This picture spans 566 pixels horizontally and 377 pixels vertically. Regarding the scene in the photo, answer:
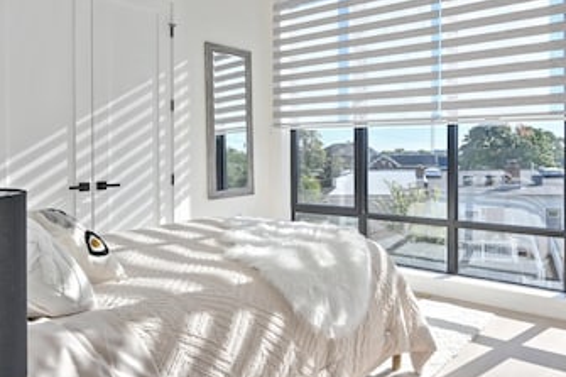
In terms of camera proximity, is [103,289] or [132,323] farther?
[103,289]

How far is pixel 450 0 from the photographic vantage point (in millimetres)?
3270

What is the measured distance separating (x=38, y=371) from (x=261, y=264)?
0.80m

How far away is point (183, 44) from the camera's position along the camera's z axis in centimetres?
398

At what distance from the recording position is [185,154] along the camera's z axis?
4047 millimetres

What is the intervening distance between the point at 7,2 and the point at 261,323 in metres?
2.65

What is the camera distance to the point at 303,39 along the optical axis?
14.2 ft

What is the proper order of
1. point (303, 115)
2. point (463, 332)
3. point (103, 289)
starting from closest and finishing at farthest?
point (103, 289)
point (463, 332)
point (303, 115)

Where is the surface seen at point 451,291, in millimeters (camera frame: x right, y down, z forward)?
(1289, 783, 3488)

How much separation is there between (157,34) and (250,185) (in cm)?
153

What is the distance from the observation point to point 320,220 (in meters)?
4.50

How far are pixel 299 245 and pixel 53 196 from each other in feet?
6.43

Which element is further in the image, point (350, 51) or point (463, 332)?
point (350, 51)

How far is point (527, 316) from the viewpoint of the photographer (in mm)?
3012

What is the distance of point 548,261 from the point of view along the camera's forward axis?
310cm

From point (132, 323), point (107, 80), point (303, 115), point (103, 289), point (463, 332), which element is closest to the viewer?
point (132, 323)

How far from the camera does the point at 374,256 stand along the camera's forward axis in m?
2.19

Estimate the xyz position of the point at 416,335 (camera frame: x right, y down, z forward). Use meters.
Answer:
(0.64, 0.70, 2.23)

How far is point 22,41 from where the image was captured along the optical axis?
3197 millimetres

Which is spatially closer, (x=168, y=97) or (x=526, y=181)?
(x=526, y=181)

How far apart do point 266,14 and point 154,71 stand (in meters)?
1.34

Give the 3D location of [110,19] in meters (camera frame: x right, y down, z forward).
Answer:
(-1.16, -1.19, 3.55)

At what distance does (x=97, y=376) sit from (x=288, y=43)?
146 inches
